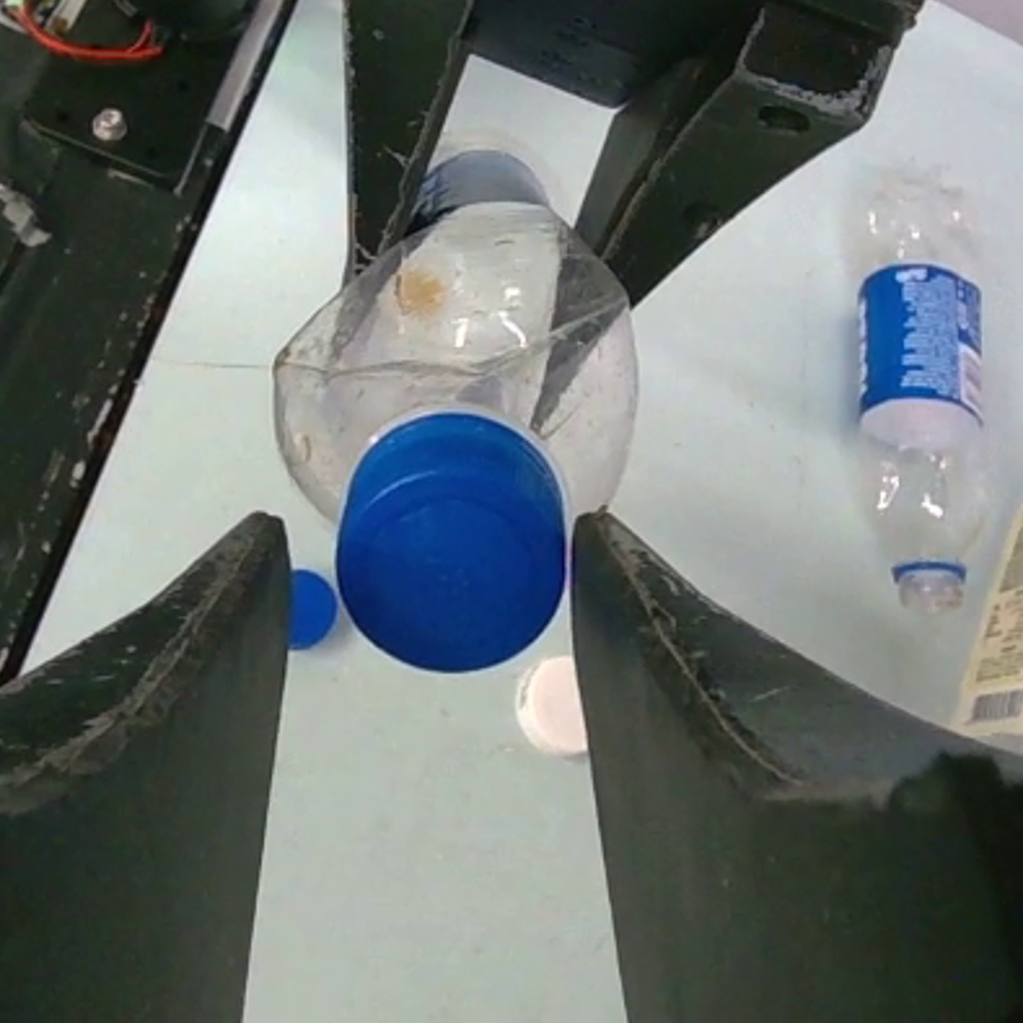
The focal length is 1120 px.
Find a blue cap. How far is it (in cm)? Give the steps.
Position in the image: (457, 516)
Edge pixels: (451, 415), (451, 672)
Size in pixels = 672 - 415 = 257 px
Real size ≈ 3.3 cm
Depth = focal length × real size / size in pixels = 1120 × 3.3 / 257 = 14.4 cm
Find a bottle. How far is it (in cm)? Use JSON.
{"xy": [457, 376], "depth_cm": 17.5}
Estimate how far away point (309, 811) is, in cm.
41.5
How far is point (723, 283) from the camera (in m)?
0.575
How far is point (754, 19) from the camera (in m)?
0.157
